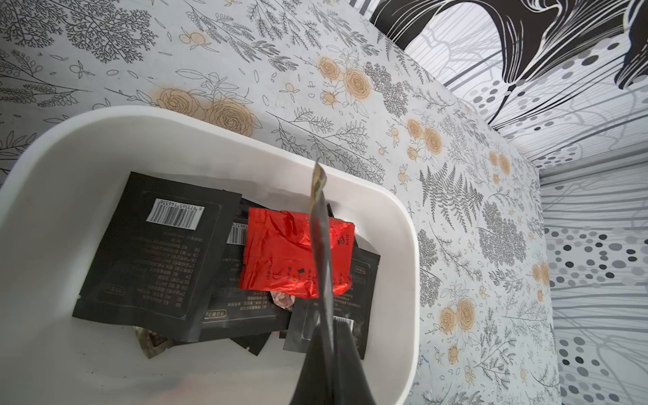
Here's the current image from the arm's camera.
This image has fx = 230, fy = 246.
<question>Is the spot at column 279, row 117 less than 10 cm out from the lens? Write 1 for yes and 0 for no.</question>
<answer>0</answer>
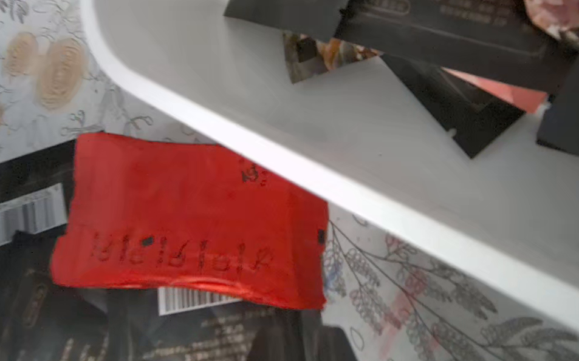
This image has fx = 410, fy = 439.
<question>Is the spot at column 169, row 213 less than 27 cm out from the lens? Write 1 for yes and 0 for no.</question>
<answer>1</answer>
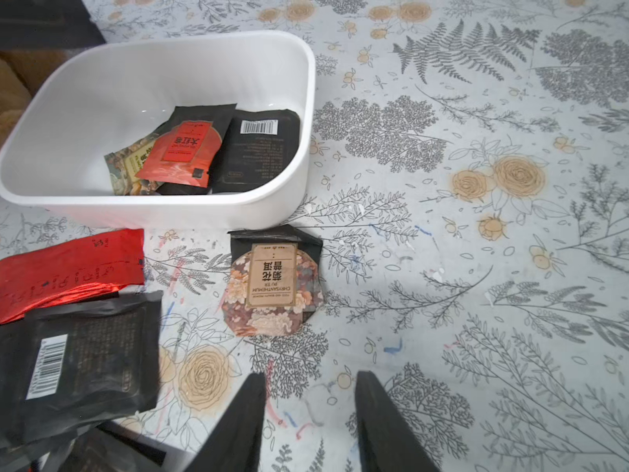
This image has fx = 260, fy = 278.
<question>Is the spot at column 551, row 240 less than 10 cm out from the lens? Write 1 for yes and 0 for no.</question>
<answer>0</answer>
